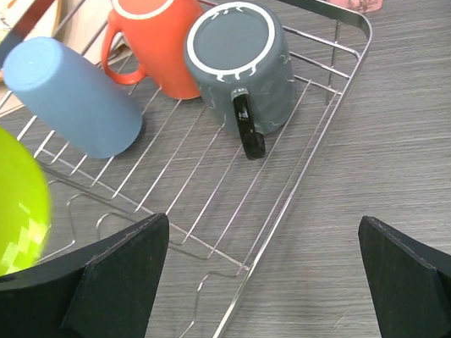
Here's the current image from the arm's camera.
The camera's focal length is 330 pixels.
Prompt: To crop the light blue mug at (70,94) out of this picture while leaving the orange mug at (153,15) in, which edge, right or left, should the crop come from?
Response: Left

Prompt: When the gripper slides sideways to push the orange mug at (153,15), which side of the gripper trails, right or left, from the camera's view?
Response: Right

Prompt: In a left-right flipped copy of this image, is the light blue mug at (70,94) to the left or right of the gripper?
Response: Right

